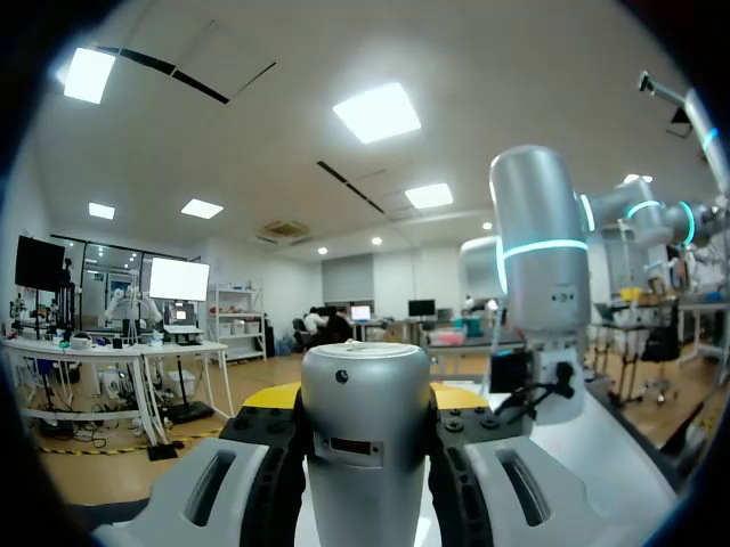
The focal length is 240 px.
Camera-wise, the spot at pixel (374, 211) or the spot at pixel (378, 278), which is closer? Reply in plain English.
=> I'd say the spot at pixel (374, 211).
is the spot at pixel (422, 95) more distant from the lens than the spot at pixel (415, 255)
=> No
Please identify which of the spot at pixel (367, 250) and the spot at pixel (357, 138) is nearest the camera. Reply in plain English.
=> The spot at pixel (357, 138) is closer to the camera.
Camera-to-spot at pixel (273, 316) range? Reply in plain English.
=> I'd say 529 cm.
